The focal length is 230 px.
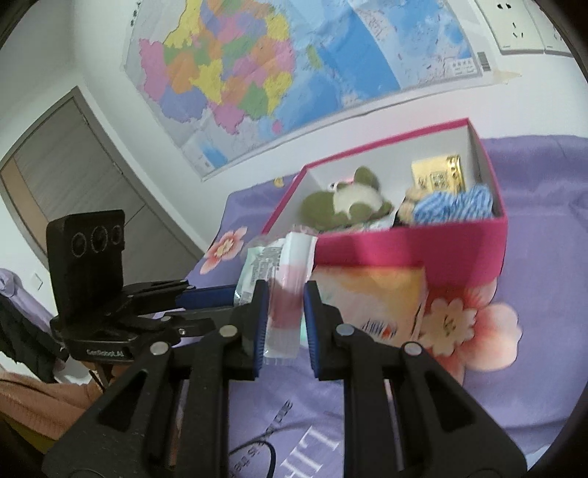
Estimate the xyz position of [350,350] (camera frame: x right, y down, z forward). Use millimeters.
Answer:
(22, 40, 68)

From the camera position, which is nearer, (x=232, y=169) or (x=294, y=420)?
(x=294, y=420)

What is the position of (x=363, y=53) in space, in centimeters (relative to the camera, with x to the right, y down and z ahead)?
(11.0, -25.6, 23.5)

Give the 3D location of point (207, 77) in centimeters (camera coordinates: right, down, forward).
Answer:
(-18.3, -36.5, 41.6)

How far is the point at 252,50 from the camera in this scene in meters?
0.314

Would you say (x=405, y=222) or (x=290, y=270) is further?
(x=405, y=222)

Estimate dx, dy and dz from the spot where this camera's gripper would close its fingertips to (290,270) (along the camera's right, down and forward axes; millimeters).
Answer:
(2, -15, 2)

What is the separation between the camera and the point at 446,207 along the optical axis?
164mm

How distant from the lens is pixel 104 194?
3.575 ft

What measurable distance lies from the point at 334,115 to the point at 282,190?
0.732 ft

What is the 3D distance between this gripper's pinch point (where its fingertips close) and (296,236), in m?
0.035

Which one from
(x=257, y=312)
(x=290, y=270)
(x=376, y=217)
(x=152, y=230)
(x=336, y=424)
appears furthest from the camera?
(x=152, y=230)

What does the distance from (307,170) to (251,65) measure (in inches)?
9.36

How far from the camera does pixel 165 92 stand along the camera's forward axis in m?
0.529

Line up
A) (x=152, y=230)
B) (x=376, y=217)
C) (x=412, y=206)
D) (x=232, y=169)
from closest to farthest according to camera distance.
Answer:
(x=412, y=206) → (x=376, y=217) → (x=232, y=169) → (x=152, y=230)

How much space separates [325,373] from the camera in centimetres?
6.6

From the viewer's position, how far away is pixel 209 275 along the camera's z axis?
50.8cm

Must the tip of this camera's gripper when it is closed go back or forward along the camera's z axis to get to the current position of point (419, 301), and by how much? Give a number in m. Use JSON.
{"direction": "forward", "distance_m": 0.029}

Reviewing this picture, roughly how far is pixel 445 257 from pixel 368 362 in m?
0.142

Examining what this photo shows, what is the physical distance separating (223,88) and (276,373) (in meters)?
0.543

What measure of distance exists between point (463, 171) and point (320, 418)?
34.0 cm

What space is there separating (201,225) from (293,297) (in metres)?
1.274

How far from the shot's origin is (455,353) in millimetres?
133

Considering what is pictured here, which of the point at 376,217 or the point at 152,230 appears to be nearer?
the point at 376,217

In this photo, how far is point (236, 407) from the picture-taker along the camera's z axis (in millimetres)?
214

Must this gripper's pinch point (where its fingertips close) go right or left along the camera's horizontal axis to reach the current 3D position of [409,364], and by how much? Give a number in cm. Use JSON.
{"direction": "right", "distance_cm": 4.0}

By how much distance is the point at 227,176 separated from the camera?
707mm
